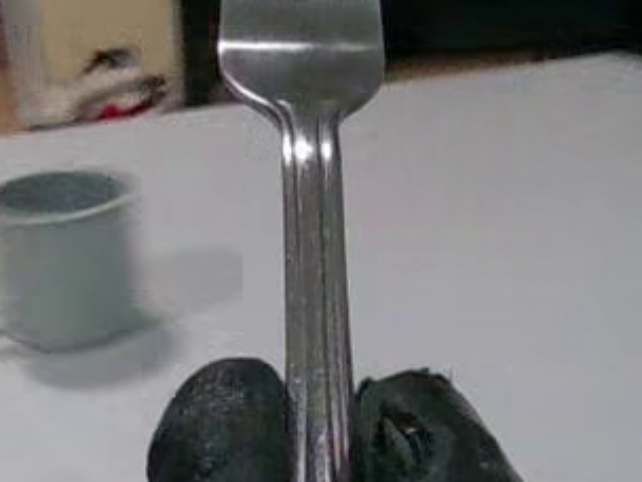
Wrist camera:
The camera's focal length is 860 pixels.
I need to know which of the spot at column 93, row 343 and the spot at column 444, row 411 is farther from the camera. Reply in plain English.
the spot at column 93, row 343
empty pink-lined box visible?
No.
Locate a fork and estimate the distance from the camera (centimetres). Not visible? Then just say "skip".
column 303, row 75, 13 cm
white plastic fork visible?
No.
